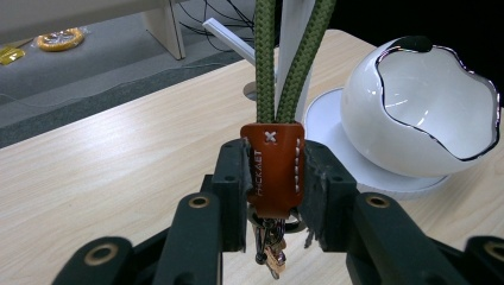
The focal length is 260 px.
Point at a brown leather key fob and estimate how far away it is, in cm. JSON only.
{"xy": [272, 170], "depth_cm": 9.5}
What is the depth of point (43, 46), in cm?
168.0
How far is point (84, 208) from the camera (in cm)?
24.9
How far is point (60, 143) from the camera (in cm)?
30.7
